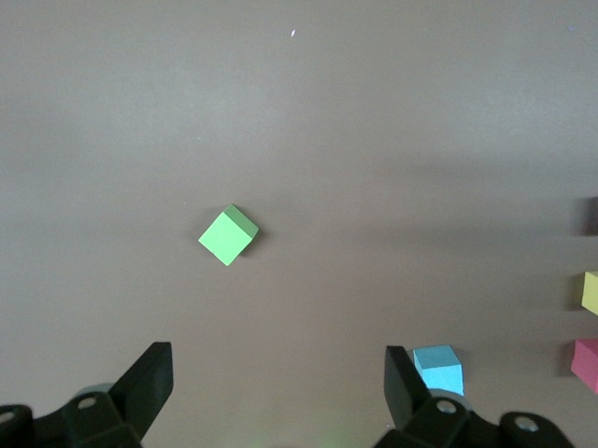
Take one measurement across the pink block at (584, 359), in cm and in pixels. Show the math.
Real span ~ 6.8 cm
Edge pixels: (584, 339), (584, 382)
Span in the image = 382 - 339 = 43 px
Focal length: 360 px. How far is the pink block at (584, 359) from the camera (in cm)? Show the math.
Distance from the camera = focal length * real span / span in the image = 360 * 6.8 / 43 = 56.9 cm
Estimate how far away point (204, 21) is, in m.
0.520
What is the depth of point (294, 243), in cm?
59.4
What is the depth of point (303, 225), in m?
0.585
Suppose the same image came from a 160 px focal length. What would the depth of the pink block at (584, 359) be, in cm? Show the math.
Distance from the camera = focal length * real span / span in the image = 160 * 6.8 / 43 = 25.3 cm
